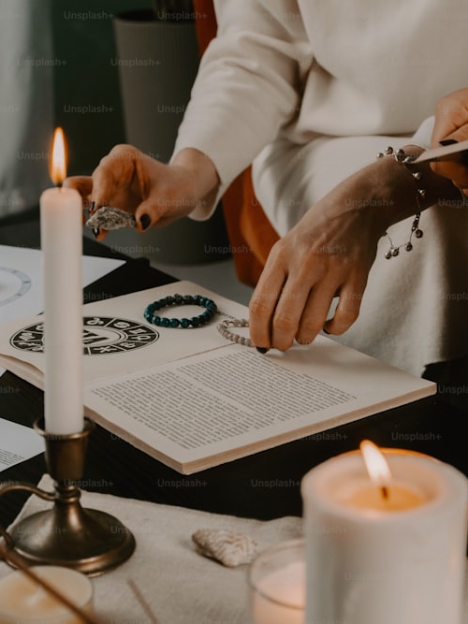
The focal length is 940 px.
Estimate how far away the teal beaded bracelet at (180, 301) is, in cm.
100.5
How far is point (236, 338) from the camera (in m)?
0.95
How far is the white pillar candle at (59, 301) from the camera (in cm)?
49.6
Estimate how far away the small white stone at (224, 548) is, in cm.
58.3
